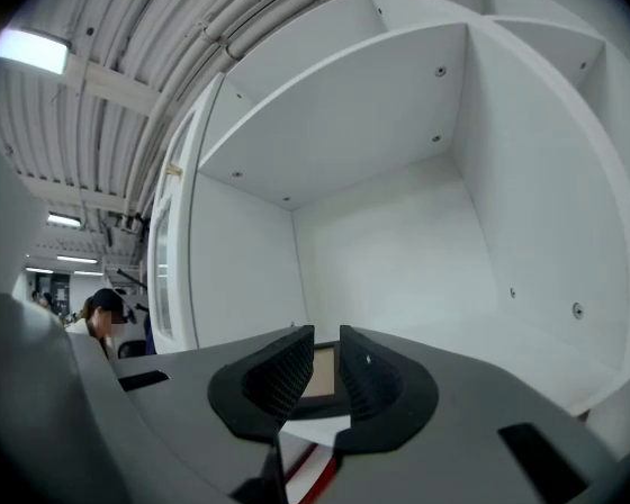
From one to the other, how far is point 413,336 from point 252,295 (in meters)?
0.295

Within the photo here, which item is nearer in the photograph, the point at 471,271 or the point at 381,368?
the point at 381,368

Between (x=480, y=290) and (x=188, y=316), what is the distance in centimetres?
43.8

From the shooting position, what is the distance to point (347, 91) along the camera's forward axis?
14.2cm

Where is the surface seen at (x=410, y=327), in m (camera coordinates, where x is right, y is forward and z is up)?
(0.172, 0.271, -0.141)

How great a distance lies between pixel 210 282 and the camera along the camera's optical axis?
8.46 inches

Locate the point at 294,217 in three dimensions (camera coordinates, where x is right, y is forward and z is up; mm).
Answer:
(-52, 417, 85)

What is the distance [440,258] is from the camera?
0.825ft

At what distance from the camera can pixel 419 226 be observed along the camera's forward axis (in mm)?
273

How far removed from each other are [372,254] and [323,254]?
0.108 metres

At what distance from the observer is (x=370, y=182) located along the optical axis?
0.325 metres

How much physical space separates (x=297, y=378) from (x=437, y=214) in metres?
0.318

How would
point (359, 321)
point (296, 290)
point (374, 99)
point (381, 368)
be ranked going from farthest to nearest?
point (296, 290)
point (359, 321)
point (374, 99)
point (381, 368)

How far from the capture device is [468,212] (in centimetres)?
22.6

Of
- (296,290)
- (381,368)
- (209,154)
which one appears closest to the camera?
(381,368)

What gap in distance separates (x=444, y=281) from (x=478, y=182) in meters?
0.174

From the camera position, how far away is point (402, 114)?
0.170 meters

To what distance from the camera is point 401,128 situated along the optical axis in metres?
0.196

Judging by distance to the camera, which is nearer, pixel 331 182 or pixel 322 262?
pixel 331 182

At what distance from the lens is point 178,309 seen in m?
0.172

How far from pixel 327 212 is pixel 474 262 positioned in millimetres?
304

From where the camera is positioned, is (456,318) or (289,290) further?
(289,290)

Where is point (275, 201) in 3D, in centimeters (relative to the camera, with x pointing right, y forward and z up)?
(-8.9, 36.5, 11.1)
